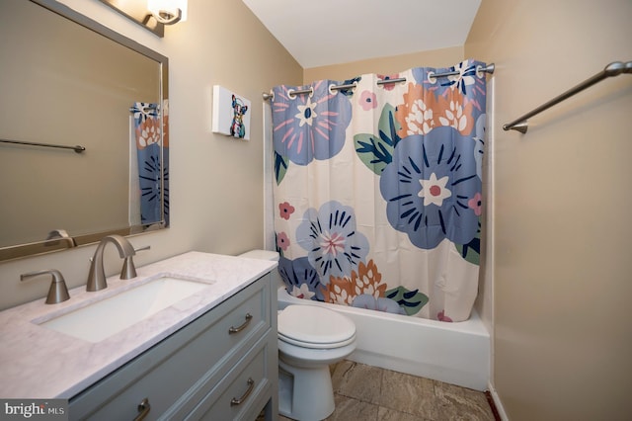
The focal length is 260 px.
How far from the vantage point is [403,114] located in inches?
66.4

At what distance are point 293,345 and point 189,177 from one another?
3.26 feet

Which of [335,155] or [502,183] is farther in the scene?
[335,155]

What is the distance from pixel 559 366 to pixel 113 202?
169cm

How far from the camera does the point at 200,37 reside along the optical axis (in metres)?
1.38

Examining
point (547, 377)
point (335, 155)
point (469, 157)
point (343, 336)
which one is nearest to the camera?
point (547, 377)

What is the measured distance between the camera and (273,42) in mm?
2049

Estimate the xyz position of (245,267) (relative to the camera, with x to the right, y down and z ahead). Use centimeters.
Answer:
(-28, 23, 106)

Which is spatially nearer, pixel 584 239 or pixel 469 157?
pixel 584 239

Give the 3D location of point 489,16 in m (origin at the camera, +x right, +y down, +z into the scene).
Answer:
(1.00, -1.12, 1.51)

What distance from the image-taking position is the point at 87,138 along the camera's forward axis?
937mm

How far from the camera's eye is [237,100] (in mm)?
1608

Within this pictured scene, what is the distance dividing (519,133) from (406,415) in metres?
1.49

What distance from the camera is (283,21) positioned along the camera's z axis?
1.87m

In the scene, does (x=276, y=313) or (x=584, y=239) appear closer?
(x=584, y=239)

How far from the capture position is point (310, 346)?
1.27 metres

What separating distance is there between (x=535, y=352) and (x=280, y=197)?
163cm

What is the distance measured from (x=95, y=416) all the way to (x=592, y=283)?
3.99ft

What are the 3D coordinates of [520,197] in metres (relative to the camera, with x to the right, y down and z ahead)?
(0.91, -0.06, 1.17)

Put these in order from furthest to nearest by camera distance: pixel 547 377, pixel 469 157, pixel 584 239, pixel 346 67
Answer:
pixel 346 67 → pixel 469 157 → pixel 547 377 → pixel 584 239

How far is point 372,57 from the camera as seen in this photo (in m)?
2.37

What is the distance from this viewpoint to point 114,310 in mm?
876

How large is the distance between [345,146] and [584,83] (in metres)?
1.24
